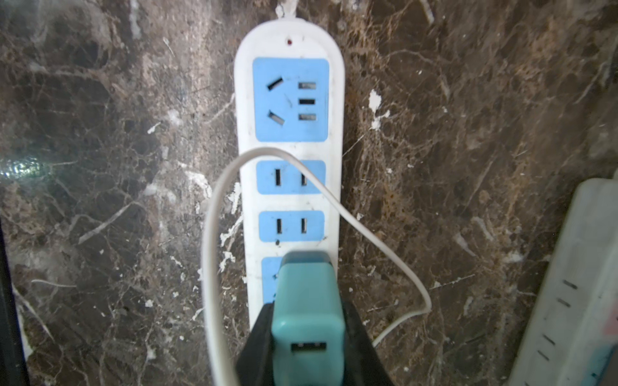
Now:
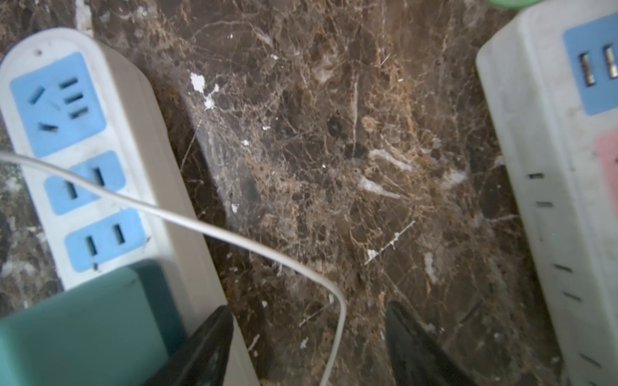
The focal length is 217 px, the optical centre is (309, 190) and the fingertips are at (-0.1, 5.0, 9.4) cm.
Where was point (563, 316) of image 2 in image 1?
[528, 361]
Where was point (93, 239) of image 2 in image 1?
[281, 221]
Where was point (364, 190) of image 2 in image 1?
[455, 242]
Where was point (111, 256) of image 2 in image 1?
[292, 239]
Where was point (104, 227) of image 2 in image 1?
[294, 216]
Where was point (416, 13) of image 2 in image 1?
[563, 127]
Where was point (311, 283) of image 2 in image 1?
[388, 288]
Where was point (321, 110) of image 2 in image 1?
[456, 171]
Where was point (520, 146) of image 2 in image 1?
[571, 261]
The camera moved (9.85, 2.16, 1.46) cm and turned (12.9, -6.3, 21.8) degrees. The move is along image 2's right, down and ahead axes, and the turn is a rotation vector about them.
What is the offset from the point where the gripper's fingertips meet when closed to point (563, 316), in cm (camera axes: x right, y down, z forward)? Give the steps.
In image 1: (528, 361)
Lens distortion: small, but non-square pixels can throw off triangulation
Depth by eye ≈ 10.6 cm
Right of the camera ≈ 12.5 cm
Down from the camera ≈ 5.8 cm
Offset = (right, down, depth) - fingertips = (12.5, 5.8, 10.6) - (-0.1, 5.0, 9.4) = (12.6, 0.8, 1.2) cm
Between the fingers? no
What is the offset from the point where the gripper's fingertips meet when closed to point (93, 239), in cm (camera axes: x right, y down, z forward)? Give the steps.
In image 1: (281, 221)
Lens distortion: small
Without the rotation = (281, 221) rotated by (-12.9, 6.3, -21.8) degrees = (327, 276)
Disparity in x = 327 - 93 = 234 px
Pixels from centre = 327 - 309 = 18 px
Depth = (focal length · move right - pixels from centre · move ahead) / disparity = (217 · 9.85 - 18 · 1.46) / 234 = (2137.45 - 26.28) / 234 = 2111.17 / 234 = 9.0 cm
Right of the camera = (x - centre x) · depth / focal length = (93 - 309) · 9.0 / 217 = -9.0 cm
Down from the camera = (y - centre y) · depth / focal length = (239 - 190) · 9.0 / 217 = 2.0 cm
Offset = (right, down, depth) - fingertips = (-9.0, 2.0, 9.0) - (-0.1, 5.0, 9.4) = (-8.9, -3.0, -0.4) cm
Between the fingers? no
